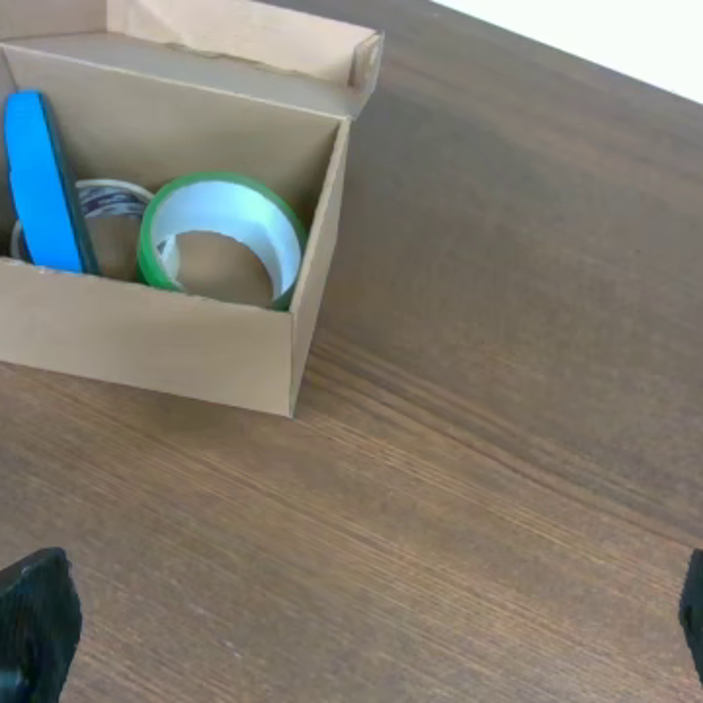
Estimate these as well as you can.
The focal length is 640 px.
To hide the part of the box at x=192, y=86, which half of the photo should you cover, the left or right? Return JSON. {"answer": "left"}
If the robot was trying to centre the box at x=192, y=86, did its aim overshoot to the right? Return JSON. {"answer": "yes"}
